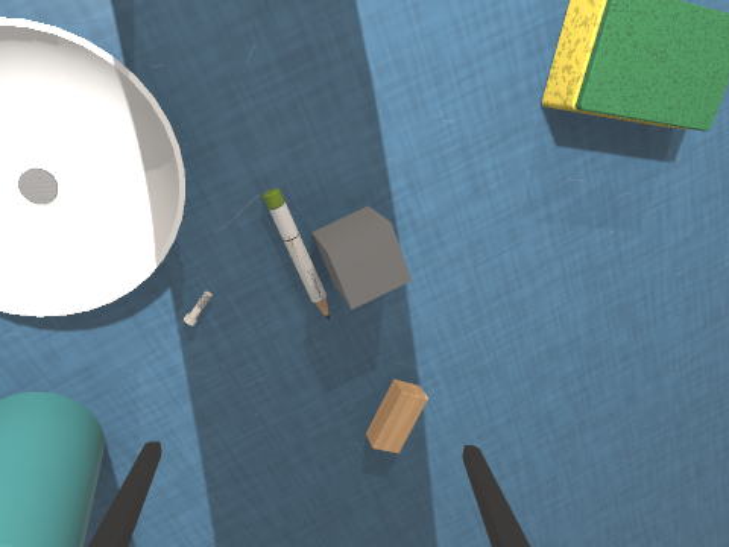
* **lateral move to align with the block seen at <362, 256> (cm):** 2.7 right
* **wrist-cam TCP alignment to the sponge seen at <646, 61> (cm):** 18.8 right, 9.9 up
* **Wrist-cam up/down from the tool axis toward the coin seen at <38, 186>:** up
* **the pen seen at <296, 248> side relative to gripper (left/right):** left
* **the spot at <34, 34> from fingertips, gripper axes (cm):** 12.4 left, 11.3 up, 13.3 forward
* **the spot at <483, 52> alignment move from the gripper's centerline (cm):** 10.1 right, 10.4 up
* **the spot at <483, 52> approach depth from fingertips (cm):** 21.6
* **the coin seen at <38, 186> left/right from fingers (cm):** 14.5 left
